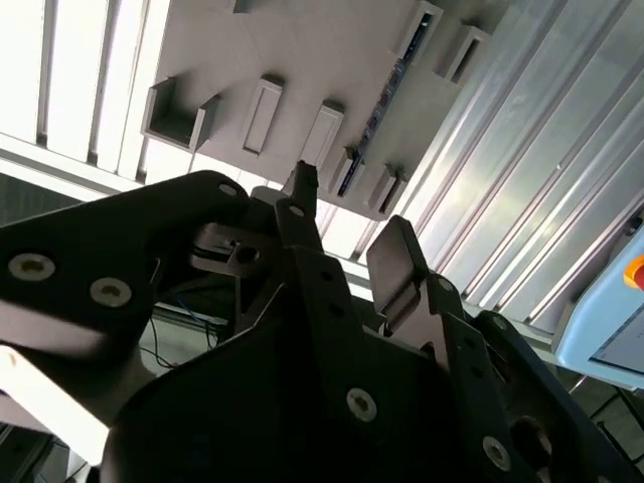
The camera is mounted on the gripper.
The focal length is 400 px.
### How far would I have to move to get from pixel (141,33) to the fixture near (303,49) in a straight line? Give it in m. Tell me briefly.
~0.115 m

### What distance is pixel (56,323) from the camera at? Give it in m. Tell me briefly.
Roughly 0.061 m from the viewpoint.

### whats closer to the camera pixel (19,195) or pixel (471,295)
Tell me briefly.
Should be pixel (471,295).

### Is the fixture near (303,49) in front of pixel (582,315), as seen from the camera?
yes

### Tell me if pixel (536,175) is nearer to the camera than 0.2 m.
no

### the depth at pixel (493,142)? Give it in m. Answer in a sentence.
It's roughly 0.313 m from the lens.

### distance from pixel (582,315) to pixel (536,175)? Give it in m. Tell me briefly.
Best guess: 0.139 m.

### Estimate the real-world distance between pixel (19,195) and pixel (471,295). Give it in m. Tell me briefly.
Around 1.371 m.

